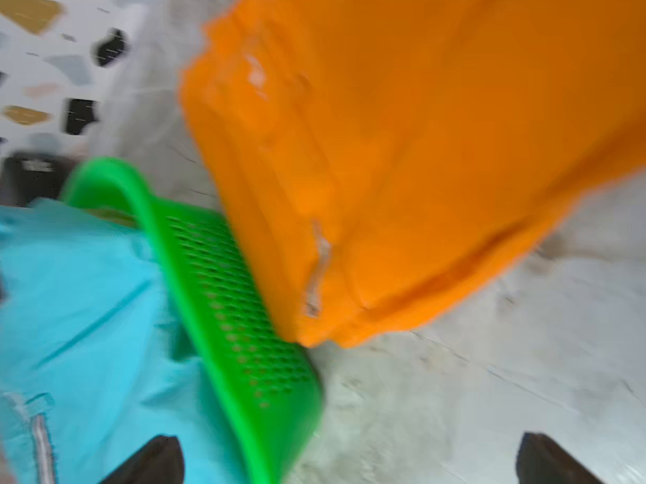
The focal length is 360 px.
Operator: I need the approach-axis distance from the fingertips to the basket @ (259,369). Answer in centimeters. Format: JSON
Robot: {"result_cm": 9.9}
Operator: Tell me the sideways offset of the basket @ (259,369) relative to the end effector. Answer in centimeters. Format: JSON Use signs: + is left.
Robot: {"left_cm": 5.8}
